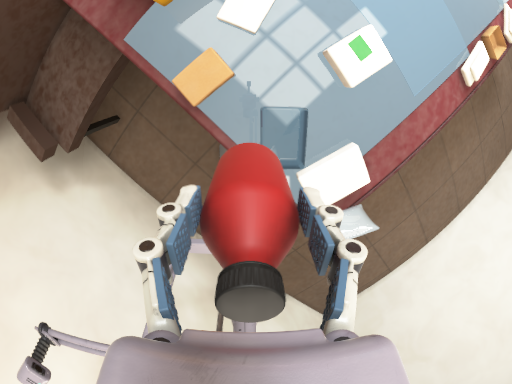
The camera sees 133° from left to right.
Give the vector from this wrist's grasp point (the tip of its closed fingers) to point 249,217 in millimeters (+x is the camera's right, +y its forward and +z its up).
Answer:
(0, -19, -1)

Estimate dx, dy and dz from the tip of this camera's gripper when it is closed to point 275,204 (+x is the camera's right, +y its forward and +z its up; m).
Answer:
(0.015, -0.010, 0.005)

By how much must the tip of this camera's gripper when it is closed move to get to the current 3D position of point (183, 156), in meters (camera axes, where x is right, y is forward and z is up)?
(-0.489, 1.296, 0.254)

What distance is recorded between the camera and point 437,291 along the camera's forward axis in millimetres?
1523

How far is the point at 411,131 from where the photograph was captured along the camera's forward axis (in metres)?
0.65

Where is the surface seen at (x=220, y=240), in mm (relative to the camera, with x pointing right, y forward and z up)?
(-20, 121, -27)

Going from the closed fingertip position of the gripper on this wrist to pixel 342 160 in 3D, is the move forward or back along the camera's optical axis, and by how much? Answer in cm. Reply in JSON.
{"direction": "forward", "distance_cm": 50.3}

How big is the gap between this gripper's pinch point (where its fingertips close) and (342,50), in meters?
0.58

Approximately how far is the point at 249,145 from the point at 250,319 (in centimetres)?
15.2

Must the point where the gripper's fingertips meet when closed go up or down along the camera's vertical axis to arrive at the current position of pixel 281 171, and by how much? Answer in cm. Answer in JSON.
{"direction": "up", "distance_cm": 2.9}

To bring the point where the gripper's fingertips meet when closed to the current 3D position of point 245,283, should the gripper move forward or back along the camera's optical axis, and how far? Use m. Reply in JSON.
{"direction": "back", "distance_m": 0.051}

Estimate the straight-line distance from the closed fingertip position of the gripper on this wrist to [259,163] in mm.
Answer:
43

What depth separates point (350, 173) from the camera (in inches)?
26.11

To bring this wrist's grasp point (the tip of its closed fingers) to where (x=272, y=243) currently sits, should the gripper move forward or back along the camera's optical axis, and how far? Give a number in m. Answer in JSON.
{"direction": "back", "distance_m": 0.022}

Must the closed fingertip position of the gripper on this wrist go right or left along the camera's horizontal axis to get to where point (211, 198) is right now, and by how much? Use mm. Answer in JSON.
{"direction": "left", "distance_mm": 24}

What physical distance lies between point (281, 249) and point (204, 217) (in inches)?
2.04

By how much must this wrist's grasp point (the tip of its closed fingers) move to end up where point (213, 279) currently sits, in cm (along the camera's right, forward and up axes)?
(-30.6, 136.8, -62.5)

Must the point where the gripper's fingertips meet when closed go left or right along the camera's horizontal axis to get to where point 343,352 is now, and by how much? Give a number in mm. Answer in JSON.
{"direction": "right", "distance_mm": 24}

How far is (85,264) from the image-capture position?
0.82 meters

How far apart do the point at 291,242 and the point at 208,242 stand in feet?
0.17
